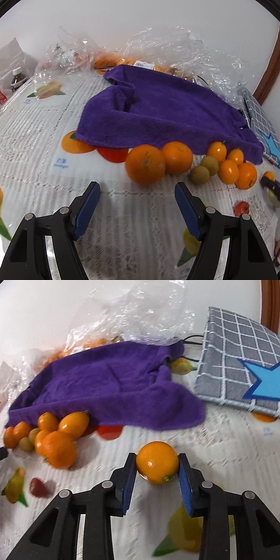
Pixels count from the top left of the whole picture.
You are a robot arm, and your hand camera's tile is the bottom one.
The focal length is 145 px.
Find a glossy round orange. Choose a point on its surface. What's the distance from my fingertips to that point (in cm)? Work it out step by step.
Where the fingertips would meet: pixel (158, 460), depth ~ 12.9 cm
Glossy round orange: pixel (157, 462), depth ~ 10.1 cm
Forward = object depth - fingertip depth = 10.1 - 12.9 = -2.8 cm
Right of the fingertips ~ -0.1 cm
Down from the fingertips ~ -0.6 cm
Straight-line distance = sqrt(forward**2 + right**2 + down**2) = sqrt((-2.8)**2 + (-0.1)**2 + (-0.6)**2) = 2.9 cm
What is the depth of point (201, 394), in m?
0.164
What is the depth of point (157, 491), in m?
0.114
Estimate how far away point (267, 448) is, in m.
0.121
